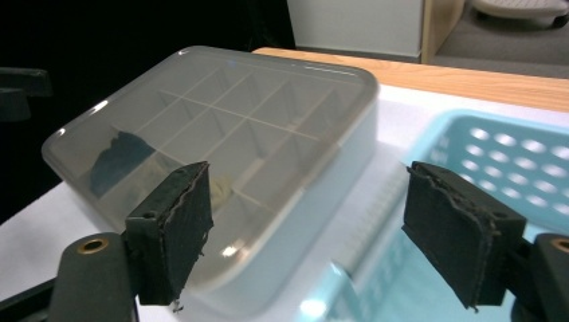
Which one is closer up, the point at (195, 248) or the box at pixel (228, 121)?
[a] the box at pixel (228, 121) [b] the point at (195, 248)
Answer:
b
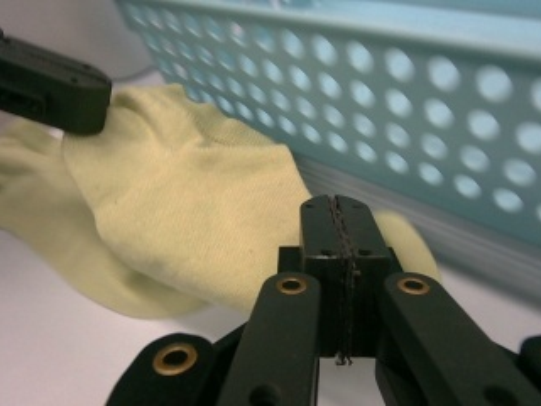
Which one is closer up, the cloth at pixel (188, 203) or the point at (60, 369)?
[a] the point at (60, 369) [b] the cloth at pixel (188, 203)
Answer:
b
